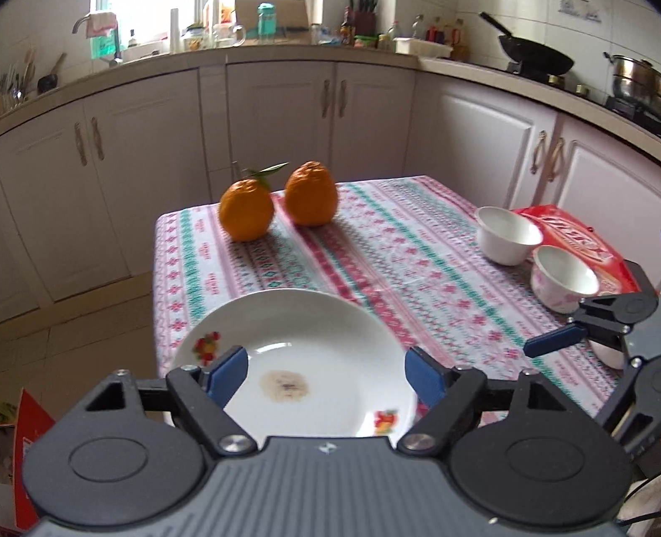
d(the top plate at (297, 331), the bowls at (536, 255)) (centimeters): 32.4
estimated depth of the top plate at (297, 331) (centimeters): 27.4
the red packet at (582, 234) observed depth (centimeters): 55.4
point (407, 94) z distance from camera (centimeters): 111.0
point (451, 166) vs the bowls at (536, 255) farther: point (451, 166)
